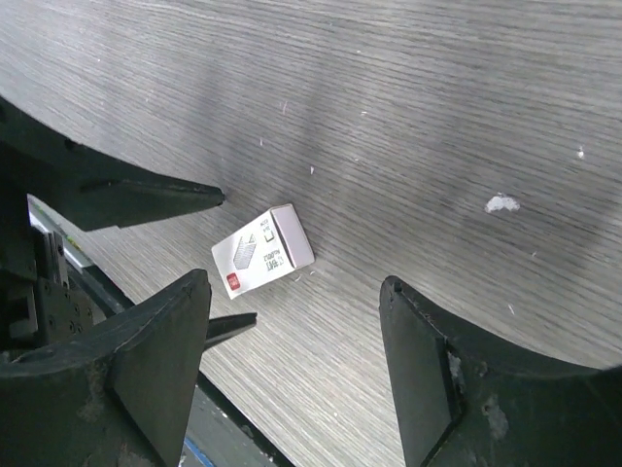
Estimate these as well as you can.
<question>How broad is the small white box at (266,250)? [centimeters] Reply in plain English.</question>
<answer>From the image, the width of the small white box at (266,250) is estimated at 3.0 centimeters.</answer>
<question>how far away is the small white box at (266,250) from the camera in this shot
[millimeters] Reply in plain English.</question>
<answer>Looking through the camera, the small white box at (266,250) is about 201 millimeters away.</answer>
